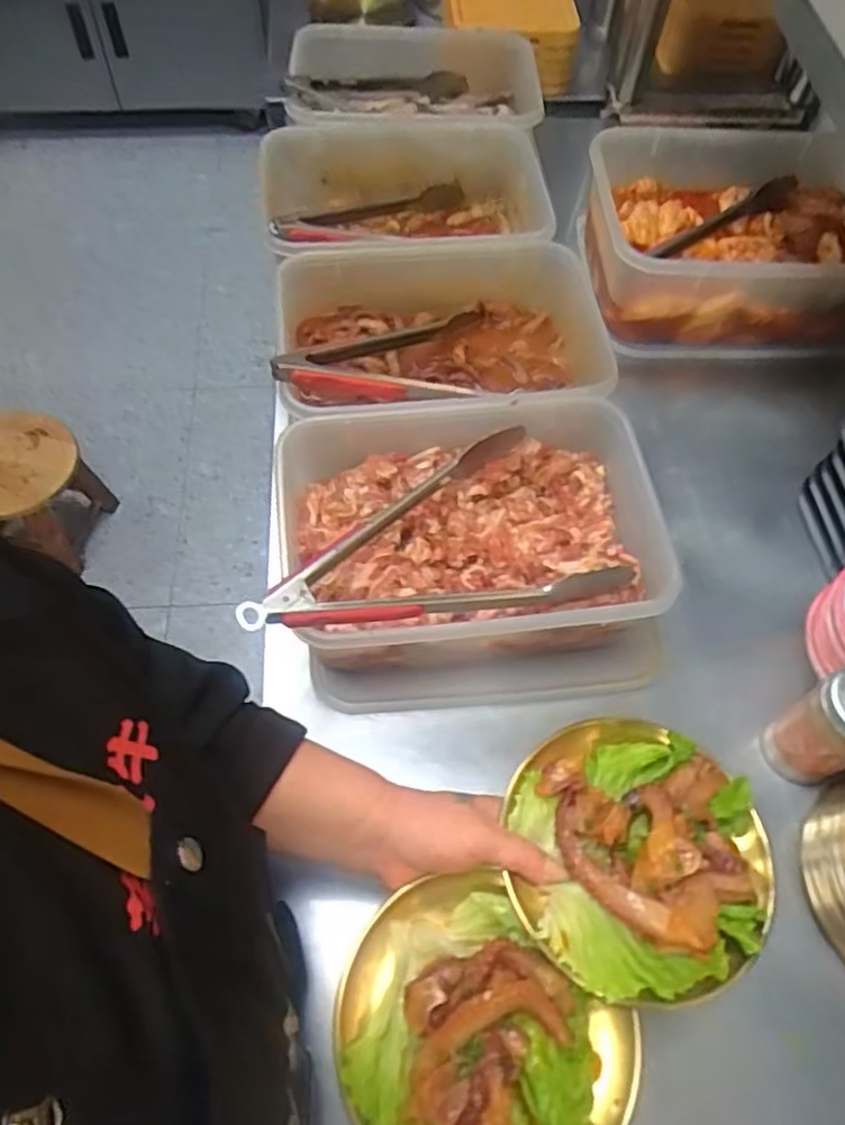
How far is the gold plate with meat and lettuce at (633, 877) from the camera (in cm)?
45.8
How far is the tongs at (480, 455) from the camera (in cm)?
61.1
